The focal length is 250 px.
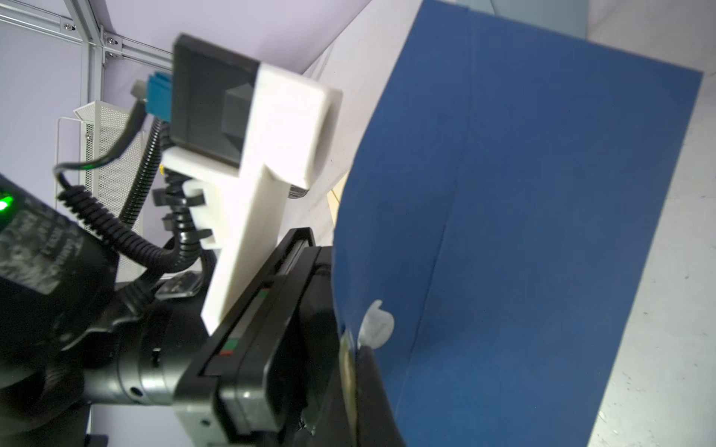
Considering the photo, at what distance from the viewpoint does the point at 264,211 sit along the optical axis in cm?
9.2

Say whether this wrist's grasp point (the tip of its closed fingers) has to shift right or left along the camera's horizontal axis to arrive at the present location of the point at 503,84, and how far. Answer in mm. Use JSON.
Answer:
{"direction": "right", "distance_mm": 47}

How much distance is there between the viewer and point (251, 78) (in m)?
0.070

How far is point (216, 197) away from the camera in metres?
0.087

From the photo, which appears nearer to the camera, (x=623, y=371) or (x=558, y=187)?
(x=558, y=187)

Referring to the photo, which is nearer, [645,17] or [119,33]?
[645,17]

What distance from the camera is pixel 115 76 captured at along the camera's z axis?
0.552m

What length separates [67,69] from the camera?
1.635ft

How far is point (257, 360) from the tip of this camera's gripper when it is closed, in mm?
38

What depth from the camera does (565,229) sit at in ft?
0.311

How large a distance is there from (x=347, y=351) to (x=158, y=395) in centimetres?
9.2

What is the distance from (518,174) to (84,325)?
0.569 feet

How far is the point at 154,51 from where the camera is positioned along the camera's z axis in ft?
1.877

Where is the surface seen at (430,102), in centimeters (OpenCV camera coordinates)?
(2.4, -3.3, 7.7)

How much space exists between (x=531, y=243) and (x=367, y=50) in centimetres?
40.9

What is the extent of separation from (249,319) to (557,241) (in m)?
0.119

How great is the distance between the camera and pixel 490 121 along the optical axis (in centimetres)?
8.1

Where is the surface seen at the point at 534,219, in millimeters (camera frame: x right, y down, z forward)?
(66, 0, 92)

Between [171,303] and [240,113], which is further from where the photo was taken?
[171,303]

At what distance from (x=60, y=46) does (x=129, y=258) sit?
0.688m

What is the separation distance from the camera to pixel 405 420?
109 mm

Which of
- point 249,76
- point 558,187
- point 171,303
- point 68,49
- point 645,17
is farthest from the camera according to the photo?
point 68,49

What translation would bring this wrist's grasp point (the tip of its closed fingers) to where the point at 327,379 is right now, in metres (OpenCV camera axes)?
(-0.011, 0.007, 0.001)

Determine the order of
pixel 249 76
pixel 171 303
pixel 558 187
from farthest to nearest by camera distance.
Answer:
pixel 171 303 > pixel 558 187 > pixel 249 76

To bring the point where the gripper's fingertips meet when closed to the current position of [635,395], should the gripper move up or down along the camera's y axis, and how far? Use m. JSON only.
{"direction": "down", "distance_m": 0.062}

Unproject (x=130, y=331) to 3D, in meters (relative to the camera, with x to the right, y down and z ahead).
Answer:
(-0.101, 0.048, 0.114)

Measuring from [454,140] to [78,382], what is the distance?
0.603 ft
